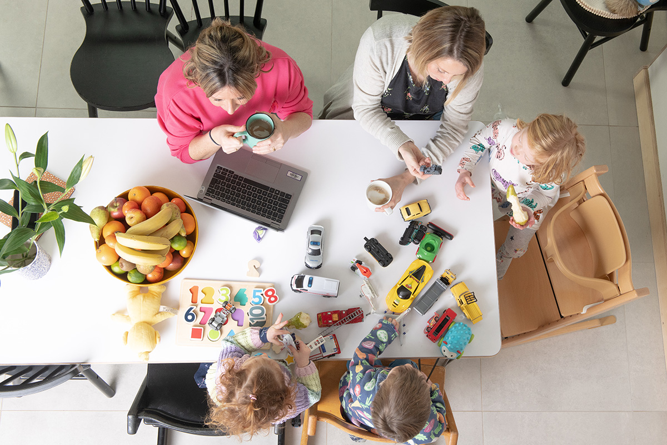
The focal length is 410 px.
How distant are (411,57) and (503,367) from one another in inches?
68.9

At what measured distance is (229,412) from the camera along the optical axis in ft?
4.33

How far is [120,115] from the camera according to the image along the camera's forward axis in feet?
7.81

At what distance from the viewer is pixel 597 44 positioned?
230 centimetres

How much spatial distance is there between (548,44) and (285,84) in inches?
79.1

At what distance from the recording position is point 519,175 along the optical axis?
1.61 m

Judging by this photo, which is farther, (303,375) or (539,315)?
(539,315)

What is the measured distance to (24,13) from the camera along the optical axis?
247cm

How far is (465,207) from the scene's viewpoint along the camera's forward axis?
1512 millimetres

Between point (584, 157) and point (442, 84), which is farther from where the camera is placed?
point (584, 157)

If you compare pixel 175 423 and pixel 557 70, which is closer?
pixel 175 423

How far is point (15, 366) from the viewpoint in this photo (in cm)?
153

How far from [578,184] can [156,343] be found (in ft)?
5.33

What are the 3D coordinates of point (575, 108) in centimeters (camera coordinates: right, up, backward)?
(149, 70, -253)

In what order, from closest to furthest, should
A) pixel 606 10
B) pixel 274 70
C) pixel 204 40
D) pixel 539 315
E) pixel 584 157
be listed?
pixel 204 40 < pixel 274 70 < pixel 539 315 < pixel 606 10 < pixel 584 157

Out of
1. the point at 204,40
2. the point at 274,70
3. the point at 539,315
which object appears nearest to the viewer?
the point at 204,40

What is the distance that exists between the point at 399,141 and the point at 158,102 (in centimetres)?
85

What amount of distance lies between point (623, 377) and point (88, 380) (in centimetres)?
283

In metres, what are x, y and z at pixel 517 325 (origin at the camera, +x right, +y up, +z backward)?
(0.78, -0.44, -1.74)

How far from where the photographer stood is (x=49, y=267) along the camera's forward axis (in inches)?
54.6

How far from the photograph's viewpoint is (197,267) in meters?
1.43

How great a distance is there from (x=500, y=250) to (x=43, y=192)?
171 centimetres

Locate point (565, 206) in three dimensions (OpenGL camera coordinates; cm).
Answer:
(88, 6, -156)
